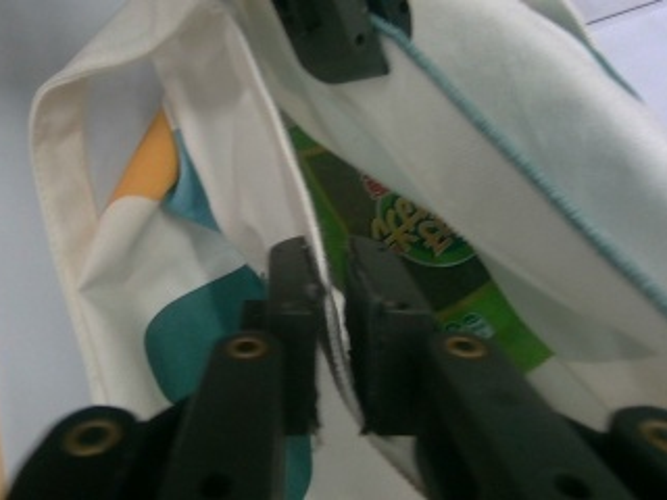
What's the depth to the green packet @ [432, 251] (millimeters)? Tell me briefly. The distance from the camera to the green packet @ [432, 251] is 205 millimeters.
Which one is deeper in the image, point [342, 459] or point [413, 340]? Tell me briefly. Of point [413, 340] and point [342, 459], the more distant from the viewpoint is point [342, 459].
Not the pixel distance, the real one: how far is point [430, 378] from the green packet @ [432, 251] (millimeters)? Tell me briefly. The straight-line distance between point [430, 378] and the green packet @ [432, 251] is 139 millimeters.
